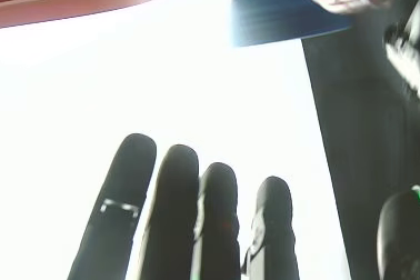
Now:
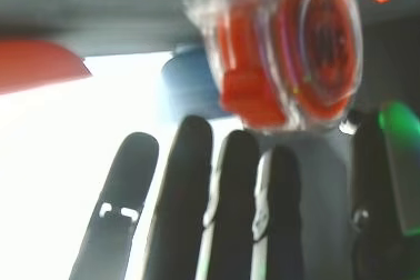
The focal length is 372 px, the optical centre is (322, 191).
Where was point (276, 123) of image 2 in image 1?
out of view
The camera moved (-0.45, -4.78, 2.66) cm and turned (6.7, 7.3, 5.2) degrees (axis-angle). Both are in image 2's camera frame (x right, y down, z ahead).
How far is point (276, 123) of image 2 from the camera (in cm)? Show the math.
Same point in image 1: out of view, so can't triangulate
Depth by eye ≈ 16.9 cm
